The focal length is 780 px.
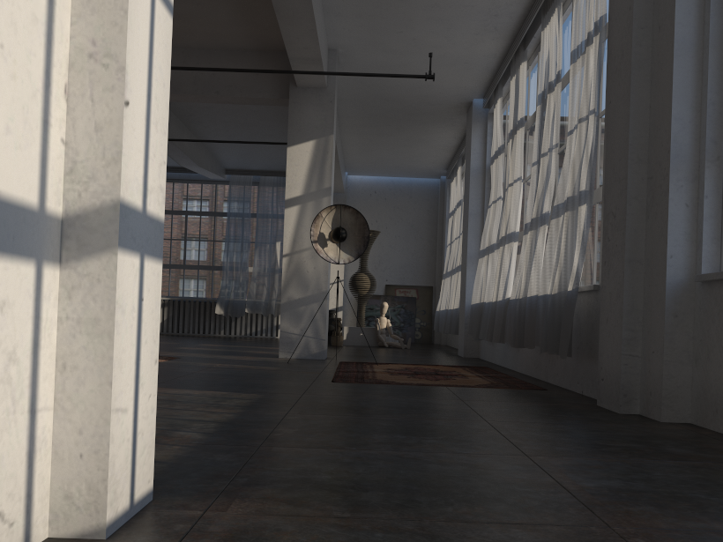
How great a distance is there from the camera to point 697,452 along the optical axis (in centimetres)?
342

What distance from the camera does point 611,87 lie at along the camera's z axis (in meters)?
5.41

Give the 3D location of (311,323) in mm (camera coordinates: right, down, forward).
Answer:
(-633, 676, 9934)

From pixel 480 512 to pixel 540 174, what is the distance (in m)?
5.99

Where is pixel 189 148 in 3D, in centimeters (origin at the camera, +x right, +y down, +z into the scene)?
(-327, -232, 1498)

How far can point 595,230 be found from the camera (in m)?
6.41

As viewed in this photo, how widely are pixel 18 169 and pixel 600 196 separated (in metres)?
5.39

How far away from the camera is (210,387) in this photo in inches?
222

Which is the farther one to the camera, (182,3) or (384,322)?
(384,322)

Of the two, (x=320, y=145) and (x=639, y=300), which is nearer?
(x=639, y=300)

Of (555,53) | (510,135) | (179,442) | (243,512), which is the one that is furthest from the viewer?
(510,135)

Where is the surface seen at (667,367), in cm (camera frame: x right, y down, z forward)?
(179, 56, 452)

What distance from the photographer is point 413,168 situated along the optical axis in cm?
1776

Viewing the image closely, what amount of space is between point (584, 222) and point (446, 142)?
364 inches

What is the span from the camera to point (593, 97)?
620cm

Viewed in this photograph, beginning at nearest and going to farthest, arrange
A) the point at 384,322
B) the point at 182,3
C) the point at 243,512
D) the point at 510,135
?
1. the point at 243,512
2. the point at 182,3
3. the point at 510,135
4. the point at 384,322

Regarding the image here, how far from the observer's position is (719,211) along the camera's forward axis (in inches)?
177

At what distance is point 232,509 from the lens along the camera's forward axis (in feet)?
6.98

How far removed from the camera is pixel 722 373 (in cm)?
414

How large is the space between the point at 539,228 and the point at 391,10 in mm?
3113

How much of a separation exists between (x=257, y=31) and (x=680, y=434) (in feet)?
24.2

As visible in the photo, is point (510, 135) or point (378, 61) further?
point (378, 61)

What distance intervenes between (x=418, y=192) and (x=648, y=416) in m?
14.6
